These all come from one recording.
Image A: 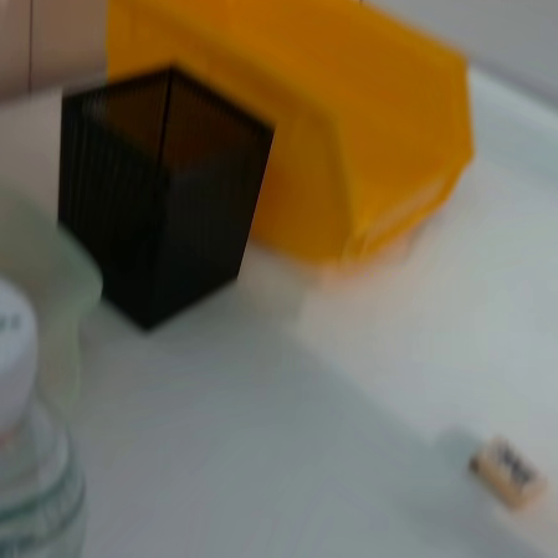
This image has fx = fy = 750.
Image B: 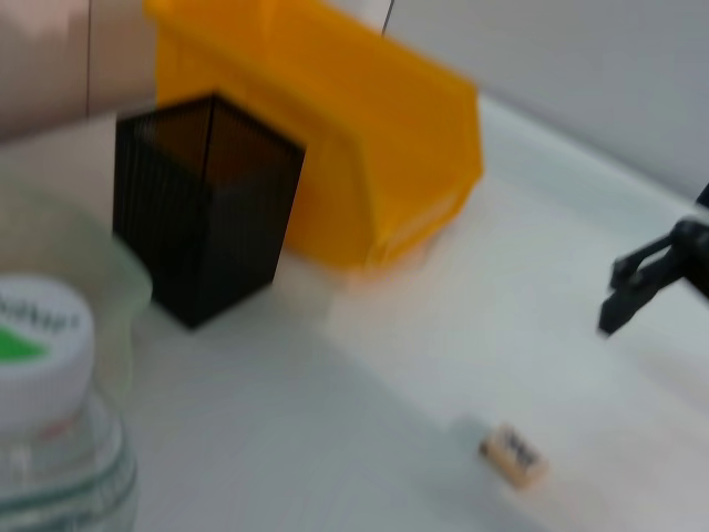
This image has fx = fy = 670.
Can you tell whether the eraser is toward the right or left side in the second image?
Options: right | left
right
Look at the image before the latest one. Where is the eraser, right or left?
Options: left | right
right
